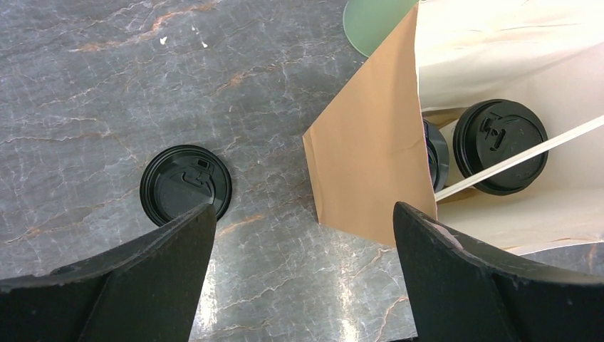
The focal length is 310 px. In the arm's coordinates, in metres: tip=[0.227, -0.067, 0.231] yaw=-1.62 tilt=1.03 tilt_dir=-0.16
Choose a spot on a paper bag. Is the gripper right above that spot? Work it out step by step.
Paper bag: pixel (514, 50)
Spot straight below the gripper: (271, 214)
Error right in the picture ≈ 0.148 m
Error up in the picture ≈ 0.107 m
Picture right, in the arm's axes = (cos(yaw), sin(yaw)) = (cos(-1.62), sin(-1.62)) = (-0.049, -0.999)
Picture up, in the arm's axes = (-sin(yaw), cos(yaw)) = (0.999, -0.049)
Move = error right × picture right + error up × picture up = 0.148 × (-0.049, -0.999) + 0.107 × (0.999, -0.049) = (0.100, -0.153) m
New position = tip + move = (0.227, -0.067) + (0.100, -0.153) = (0.327, -0.220) m
Length of the move = √(0.100² + (-0.153)²) = 0.183 m
Lined up (within 0.02 m)? 0.183 ≥ 0.02, so no
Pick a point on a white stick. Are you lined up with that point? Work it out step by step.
White stick: pixel (489, 174)
Spot straight below the gripper: (271, 214)
Error right in the picture ≈ 0.147 m
Error up in the picture ≈ 0.027 m
Picture right, in the arm's axes = (cos(yaw), sin(yaw)) = (cos(-1.62), sin(-1.62)) = (-0.049, -0.999)
Picture up, in the arm's axes = (-sin(yaw), cos(yaw)) = (0.999, -0.049)
Move = error right × picture right + error up × picture up = 0.147 × (-0.049, -0.999) + 0.027 × (0.999, -0.049) = (0.020, -0.148) m
New position = tip + move = (0.227, -0.067) + (0.020, -0.148) = (0.247, -0.215) m
Length of the move = √(0.020² + (-0.148)²) = 0.149 m
Lined up (within 0.02 m)? 0.149 ≥ 0.02, so no
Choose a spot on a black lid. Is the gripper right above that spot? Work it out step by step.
Black lid: pixel (185, 182)
Spot straight below the gripper: (271, 214)
Error right in the picture ≈ -0.094 m
Error up in the picture ≈ 0.033 m
Picture right, in the arm's axes = (cos(yaw), sin(yaw)) = (cos(-1.62), sin(-1.62)) = (-0.049, -0.999)
Picture up, in the arm's axes = (-sin(yaw), cos(yaw)) = (0.999, -0.049)
Move = error right × picture right + error up × picture up = -0.094 × (-0.049, -0.999) + 0.033 × (0.999, -0.049) = (0.038, 0.092) m
New position = tip + move = (0.227, -0.067) + (0.038, 0.092) = (0.265, 0.025) m
Length of the move = √(0.038² + 0.092²) = 0.100 m
Lined up (within 0.02 m)? 0.100 ≥ 0.02, so no
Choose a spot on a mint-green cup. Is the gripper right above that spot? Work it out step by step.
Mint-green cup: pixel (372, 16)
Spot straight below the gripper: (271, 214)
Error right in the picture ≈ 0.124 m
Error up in the picture ≈ 0.251 m
Picture right, in the arm's axes = (cos(yaw), sin(yaw)) = (cos(-1.62), sin(-1.62)) = (-0.049, -0.999)
Picture up, in the arm's axes = (-sin(yaw), cos(yaw)) = (0.999, -0.049)
Move = error right × picture right + error up × picture up = 0.124 × (-0.049, -0.999) + 0.251 × (0.999, -0.049) = (0.245, -0.136) m
New position = tip + move = (0.227, -0.067) + (0.245, -0.136) = (0.472, -0.203) m
Length of the move = √(0.245² + (-0.136)²) = 0.280 m
Lined up (within 0.02 m)? 0.280 ≥ 0.02, so no
